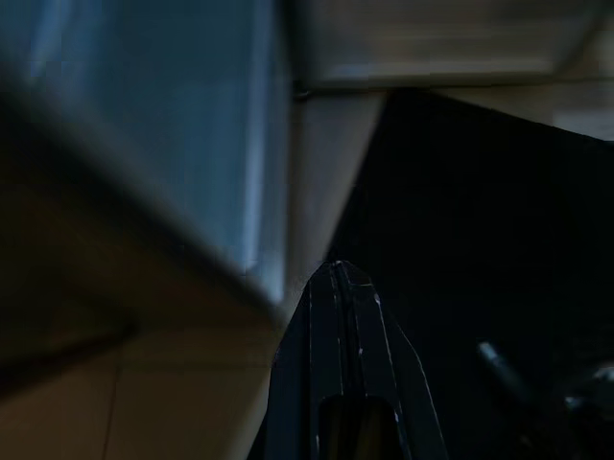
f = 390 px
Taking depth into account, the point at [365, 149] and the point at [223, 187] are 39 cm apart.
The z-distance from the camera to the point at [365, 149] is 75 cm.
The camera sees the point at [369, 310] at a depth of 8 cm.
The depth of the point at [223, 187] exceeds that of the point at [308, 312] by 36 cm.
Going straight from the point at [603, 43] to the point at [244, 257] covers 92 cm.
